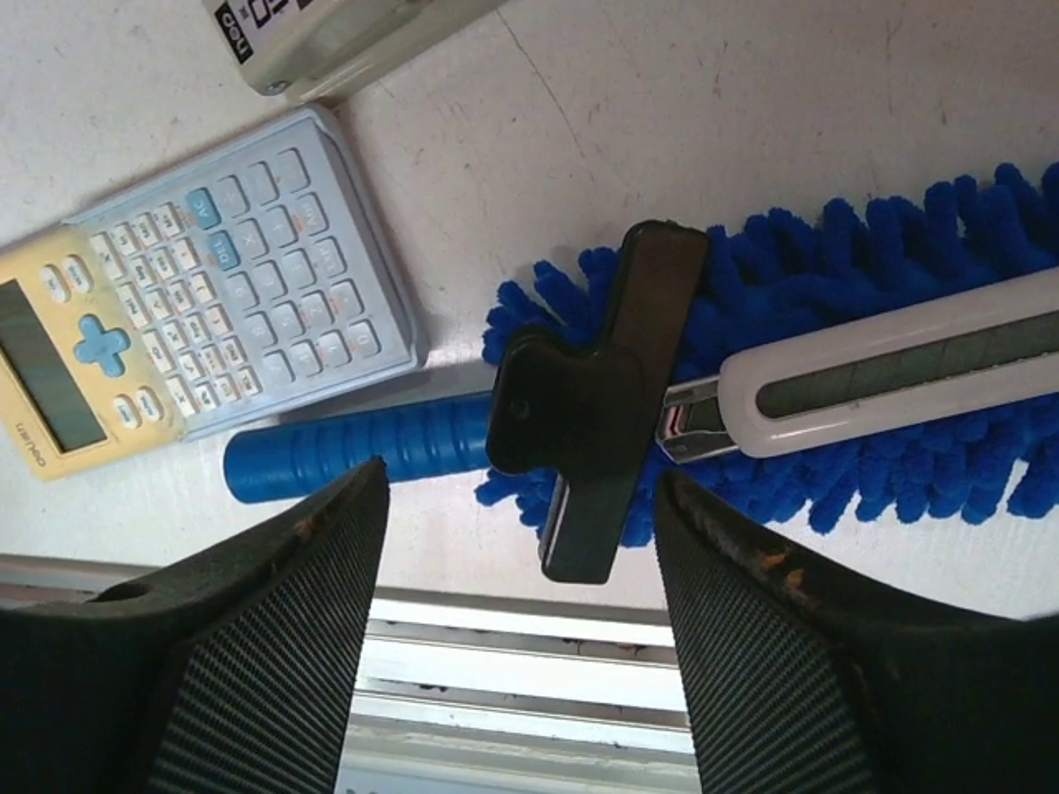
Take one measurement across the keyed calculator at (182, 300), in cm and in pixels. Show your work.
Real size ≈ 7.9 cm
Edges: (137, 186), (232, 426)
Size in the image = √((232 - 137)² + (426 - 186)²) = 258 px
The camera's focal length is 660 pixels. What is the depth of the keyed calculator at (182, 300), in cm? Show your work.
Depth = focal length × real size / size in the image = 660 × 7.9 / 258 = 20.2 cm
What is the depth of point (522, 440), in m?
0.165
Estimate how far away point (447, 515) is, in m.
0.235
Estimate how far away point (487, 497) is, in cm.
20.0
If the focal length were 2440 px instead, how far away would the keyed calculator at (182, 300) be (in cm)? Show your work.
Depth = focal length × real size / size in the image = 2440 × 7.9 / 258 = 74.7 cm
